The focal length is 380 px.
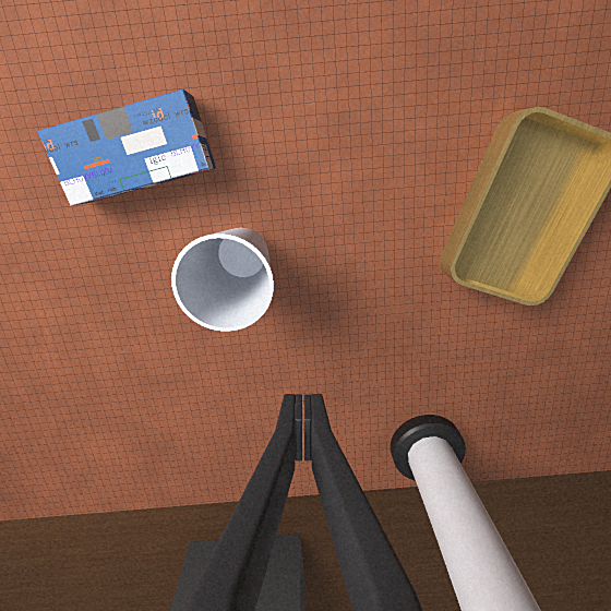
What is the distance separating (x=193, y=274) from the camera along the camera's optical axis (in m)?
0.33

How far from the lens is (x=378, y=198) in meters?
0.38

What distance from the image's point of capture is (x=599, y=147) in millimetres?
364

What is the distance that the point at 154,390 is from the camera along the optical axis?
1.474 ft

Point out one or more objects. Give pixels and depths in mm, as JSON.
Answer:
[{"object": "cup", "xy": [224, 279], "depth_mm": 379}, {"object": "tray", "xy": [529, 205], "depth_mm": 383}, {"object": "box", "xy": [129, 147], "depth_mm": 327}]

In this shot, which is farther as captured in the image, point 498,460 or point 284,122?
point 498,460

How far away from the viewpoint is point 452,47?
13.30 inches

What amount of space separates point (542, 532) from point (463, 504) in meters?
1.88

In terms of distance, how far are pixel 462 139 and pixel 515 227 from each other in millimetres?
107

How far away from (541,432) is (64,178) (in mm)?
602

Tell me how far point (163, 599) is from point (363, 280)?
2.17 metres

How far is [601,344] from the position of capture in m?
0.44

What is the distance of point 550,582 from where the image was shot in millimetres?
1854

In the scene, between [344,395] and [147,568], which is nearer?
[344,395]

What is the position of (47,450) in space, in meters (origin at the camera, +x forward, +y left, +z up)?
(0.475, 0.324, -0.182)

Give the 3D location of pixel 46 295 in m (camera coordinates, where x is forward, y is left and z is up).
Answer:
(0.407, 0.279, 0.011)

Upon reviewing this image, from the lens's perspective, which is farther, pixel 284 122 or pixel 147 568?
pixel 147 568

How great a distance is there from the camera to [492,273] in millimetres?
407
